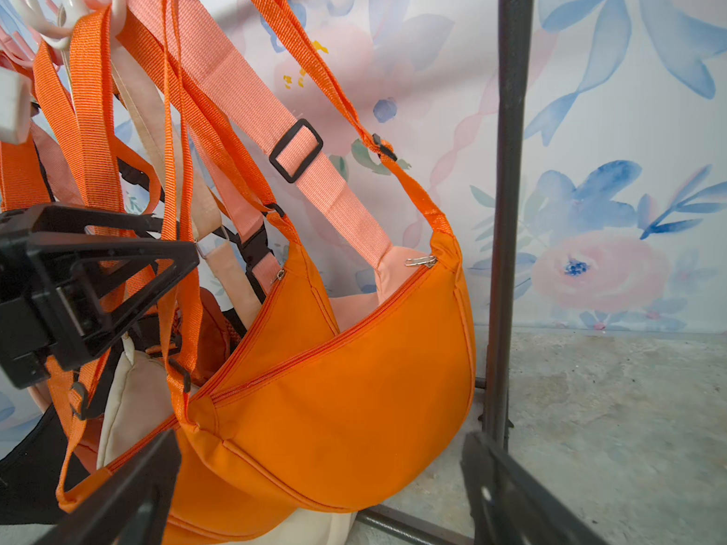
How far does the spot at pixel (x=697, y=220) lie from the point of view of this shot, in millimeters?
412 mm

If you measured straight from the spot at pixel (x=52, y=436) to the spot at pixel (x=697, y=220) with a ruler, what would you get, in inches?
33.7 in

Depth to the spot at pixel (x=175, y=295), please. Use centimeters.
21.9 cm

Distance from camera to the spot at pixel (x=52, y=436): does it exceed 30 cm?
Yep

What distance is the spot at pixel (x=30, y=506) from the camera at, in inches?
13.2 in

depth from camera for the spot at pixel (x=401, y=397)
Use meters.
0.310 m

